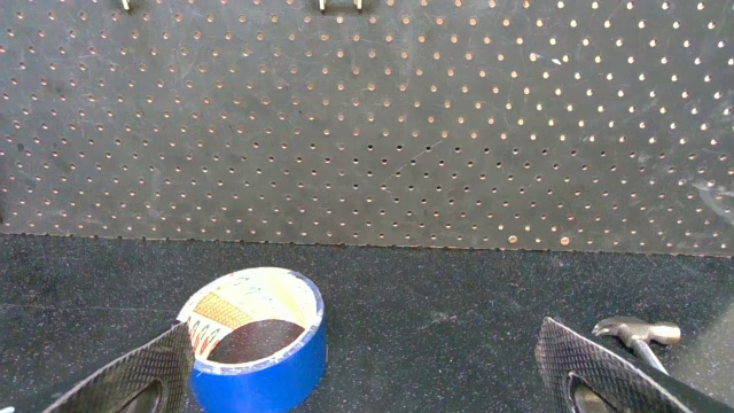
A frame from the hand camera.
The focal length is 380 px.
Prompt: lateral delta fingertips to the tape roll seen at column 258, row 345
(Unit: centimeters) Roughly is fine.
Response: left by 9

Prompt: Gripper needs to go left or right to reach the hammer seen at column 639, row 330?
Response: right

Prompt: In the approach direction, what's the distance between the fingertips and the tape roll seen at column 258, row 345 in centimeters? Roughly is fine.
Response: 10

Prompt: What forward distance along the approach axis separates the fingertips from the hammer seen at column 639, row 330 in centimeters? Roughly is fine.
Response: 13

